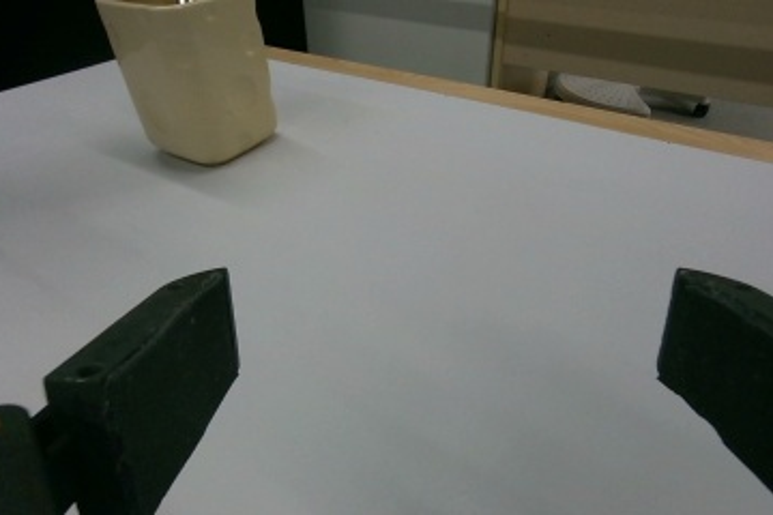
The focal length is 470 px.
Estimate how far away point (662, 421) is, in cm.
18.1
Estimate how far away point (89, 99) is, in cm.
46.3
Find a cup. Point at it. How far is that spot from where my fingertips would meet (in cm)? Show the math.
Where the fingertips would meet: pixel (441, 284), depth: about 11.2 cm
Cup: pixel (190, 48), depth: about 29.1 cm
Ahead = object depth - fingertip depth = 29.1 - 11.2 = 17.9 cm
Right of the fingertips: about -14.4 cm
Down from the fingertips: about -13.8 cm
Total distance = sqrt(ahead^2 + right^2 + down^2) = sqrt(17.9^2 + (-14.4)^2 + (-13.8)^2) = 26.8 cm
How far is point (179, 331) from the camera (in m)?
0.073
